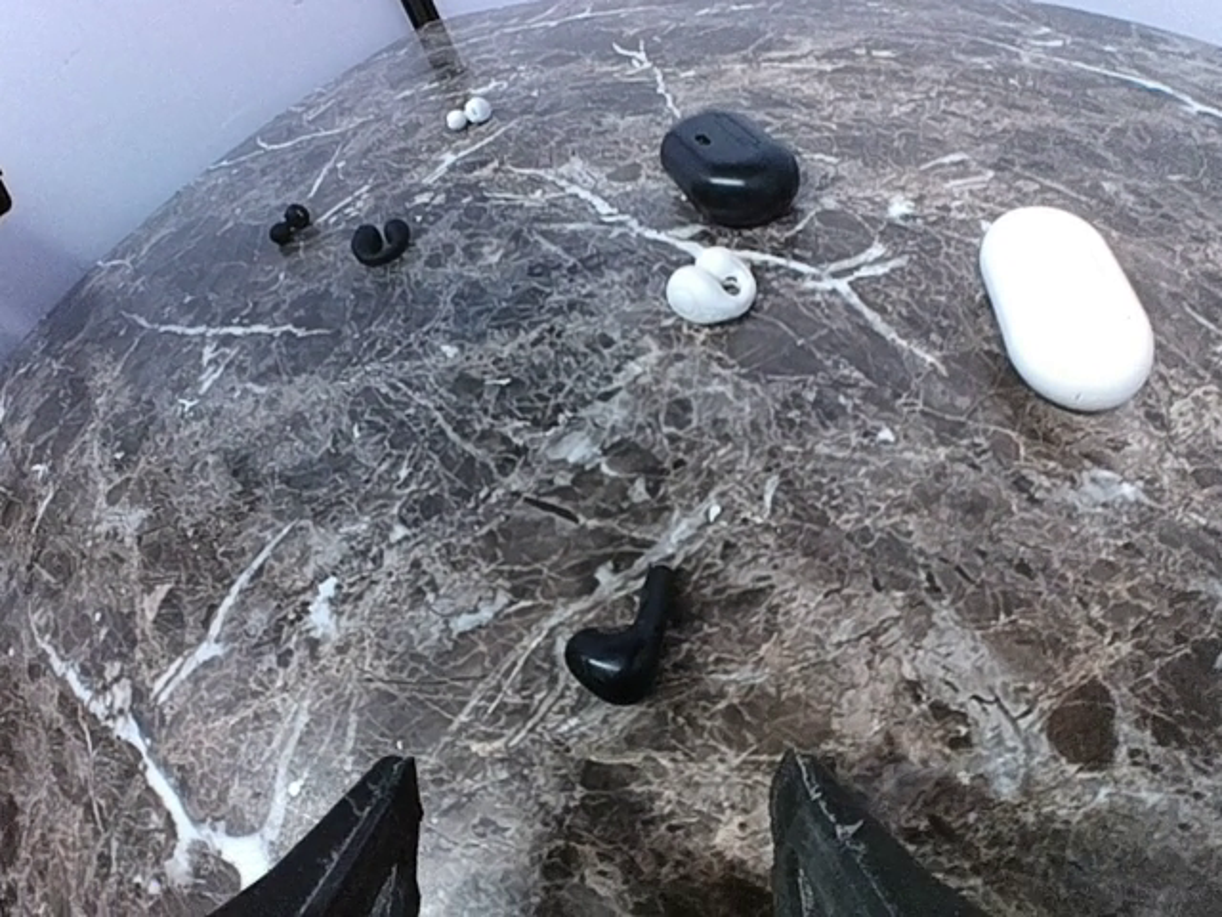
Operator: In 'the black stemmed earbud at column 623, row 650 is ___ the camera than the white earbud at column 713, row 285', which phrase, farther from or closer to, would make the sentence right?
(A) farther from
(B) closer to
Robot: B
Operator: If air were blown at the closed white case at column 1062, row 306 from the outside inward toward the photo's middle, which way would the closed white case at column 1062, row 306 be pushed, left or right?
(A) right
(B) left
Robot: B
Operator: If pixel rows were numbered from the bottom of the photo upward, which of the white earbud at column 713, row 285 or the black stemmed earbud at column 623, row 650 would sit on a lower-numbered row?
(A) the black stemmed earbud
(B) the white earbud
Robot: A
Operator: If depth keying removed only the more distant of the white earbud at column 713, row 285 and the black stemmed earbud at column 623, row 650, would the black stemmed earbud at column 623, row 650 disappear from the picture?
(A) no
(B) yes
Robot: A
